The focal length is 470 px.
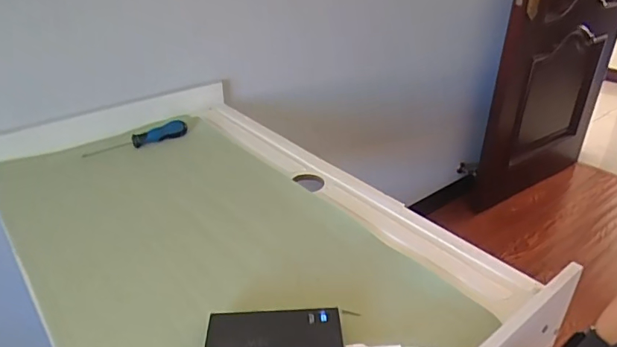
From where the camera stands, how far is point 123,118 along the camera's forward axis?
0.983 metres

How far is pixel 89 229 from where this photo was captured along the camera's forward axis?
2.306 ft

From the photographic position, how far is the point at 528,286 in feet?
1.890

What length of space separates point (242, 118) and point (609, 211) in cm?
165.9

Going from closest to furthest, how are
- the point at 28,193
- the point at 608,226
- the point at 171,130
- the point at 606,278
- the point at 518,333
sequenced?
the point at 518,333 → the point at 28,193 → the point at 171,130 → the point at 606,278 → the point at 608,226

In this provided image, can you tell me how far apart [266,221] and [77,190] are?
335 millimetres

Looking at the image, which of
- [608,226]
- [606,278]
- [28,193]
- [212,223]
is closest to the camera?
[212,223]

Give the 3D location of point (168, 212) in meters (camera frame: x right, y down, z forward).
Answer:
(-0.220, 0.062, 0.738)

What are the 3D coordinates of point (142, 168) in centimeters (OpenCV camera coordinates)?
(-30.1, -0.9, 85.1)

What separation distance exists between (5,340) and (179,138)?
91.0cm

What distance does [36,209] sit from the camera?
721 millimetres

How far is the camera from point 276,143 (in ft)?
2.966

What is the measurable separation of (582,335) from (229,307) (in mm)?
354

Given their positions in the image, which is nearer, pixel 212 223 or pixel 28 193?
pixel 212 223

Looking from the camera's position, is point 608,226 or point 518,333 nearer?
point 518,333

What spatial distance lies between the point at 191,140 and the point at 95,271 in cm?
37.4

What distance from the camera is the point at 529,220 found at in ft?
6.499

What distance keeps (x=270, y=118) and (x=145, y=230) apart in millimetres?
691

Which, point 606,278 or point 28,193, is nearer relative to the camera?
point 28,193

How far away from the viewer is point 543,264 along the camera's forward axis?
5.400 feet

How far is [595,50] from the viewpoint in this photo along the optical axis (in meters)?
1.904

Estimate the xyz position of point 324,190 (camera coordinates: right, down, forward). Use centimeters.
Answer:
(2.6, 2.9, 77.0)

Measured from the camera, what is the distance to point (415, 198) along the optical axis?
1957mm
